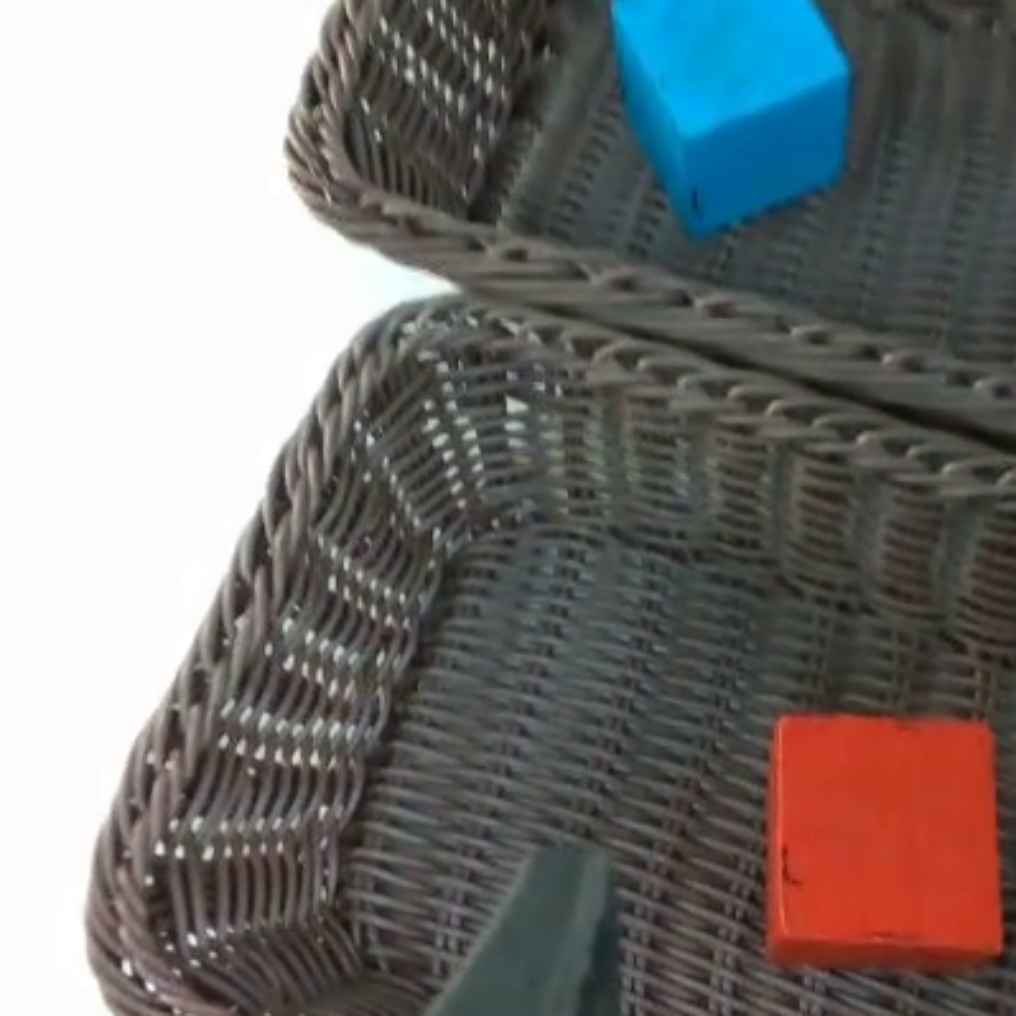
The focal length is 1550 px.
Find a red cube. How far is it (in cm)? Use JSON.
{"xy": [887, 839], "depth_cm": 34.1}
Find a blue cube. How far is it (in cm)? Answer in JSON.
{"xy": [726, 77], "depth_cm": 40.9}
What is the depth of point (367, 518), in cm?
39.6
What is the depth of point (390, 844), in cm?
39.4
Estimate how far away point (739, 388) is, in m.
0.38
